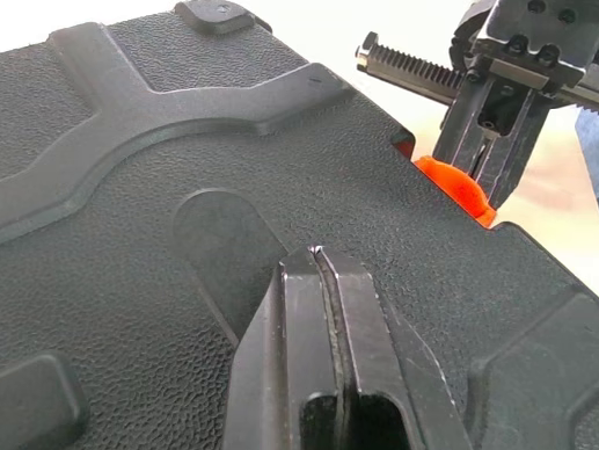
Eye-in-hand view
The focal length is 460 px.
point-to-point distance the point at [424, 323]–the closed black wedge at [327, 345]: 52 mm
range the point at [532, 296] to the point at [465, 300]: 19 mm
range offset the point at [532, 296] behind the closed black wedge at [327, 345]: 54 mm
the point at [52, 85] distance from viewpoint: 158 mm
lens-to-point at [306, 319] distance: 68 mm
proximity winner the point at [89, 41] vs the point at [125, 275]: the point at [125, 275]
